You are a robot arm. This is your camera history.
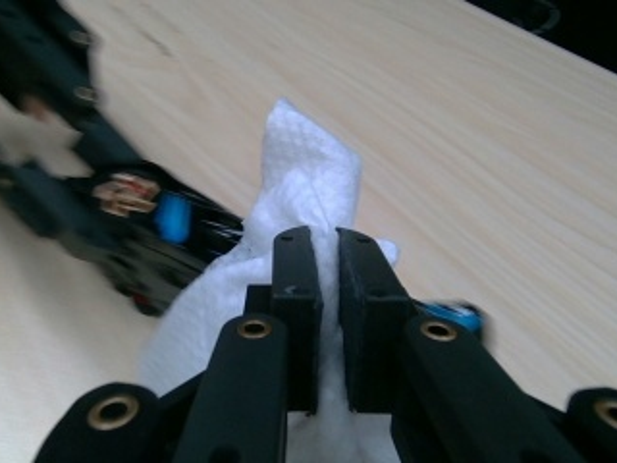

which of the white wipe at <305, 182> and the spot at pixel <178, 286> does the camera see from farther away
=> the spot at pixel <178, 286>
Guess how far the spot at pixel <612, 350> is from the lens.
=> 201 millimeters
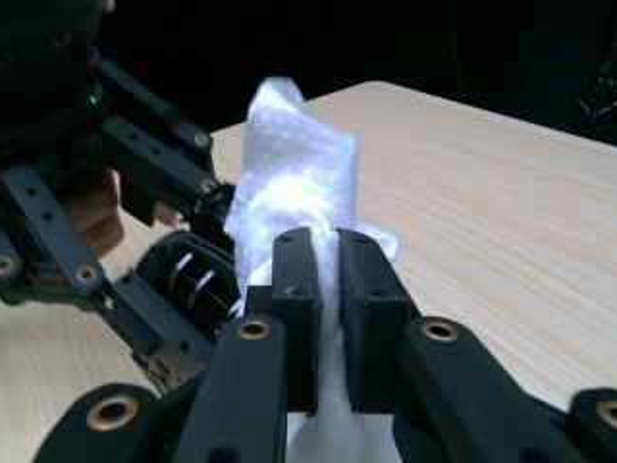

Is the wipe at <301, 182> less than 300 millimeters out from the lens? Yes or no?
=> yes
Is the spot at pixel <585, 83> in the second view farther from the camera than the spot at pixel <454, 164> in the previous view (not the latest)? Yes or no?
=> yes
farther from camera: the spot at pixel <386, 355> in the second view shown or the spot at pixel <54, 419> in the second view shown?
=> the spot at pixel <54, 419> in the second view shown
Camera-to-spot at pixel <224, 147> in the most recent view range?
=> 481 millimeters
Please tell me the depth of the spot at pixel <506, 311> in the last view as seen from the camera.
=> 271 millimeters
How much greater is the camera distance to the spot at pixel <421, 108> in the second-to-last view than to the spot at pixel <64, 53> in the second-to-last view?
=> 163 millimeters
